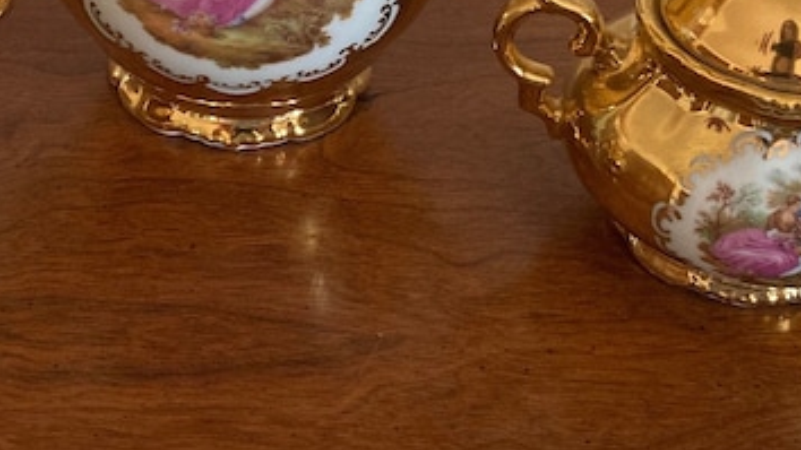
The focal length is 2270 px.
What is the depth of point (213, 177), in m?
0.65
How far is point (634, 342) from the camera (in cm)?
59.3
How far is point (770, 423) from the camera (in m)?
0.57
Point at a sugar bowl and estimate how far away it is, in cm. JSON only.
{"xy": [750, 111], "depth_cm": 57.4}
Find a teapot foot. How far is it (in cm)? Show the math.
Location: (234, 116)
Edges: (123, 105), (345, 118)
Size in the image = sqrt((345 - 123)^2 + (118 - 105)^2) = 222 px
Real size: about 6.4 cm
Distance = focal length * real size / size in the image = 2270 * 6.4 / 222 = 65.4 cm
